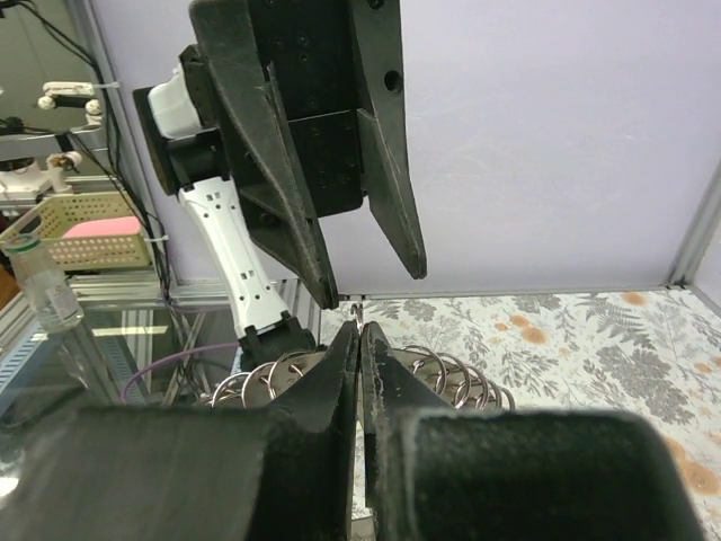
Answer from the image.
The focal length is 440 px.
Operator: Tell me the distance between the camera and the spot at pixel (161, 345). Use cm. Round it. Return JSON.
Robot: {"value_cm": 74}
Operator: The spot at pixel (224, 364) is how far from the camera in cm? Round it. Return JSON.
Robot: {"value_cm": 70}
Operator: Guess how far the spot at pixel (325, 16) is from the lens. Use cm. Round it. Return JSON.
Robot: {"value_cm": 18}
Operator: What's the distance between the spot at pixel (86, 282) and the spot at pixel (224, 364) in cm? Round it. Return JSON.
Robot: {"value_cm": 41}
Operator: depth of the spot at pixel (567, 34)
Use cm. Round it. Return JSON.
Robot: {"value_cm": 64}
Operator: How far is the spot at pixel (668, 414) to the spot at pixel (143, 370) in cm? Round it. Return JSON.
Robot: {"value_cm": 77}
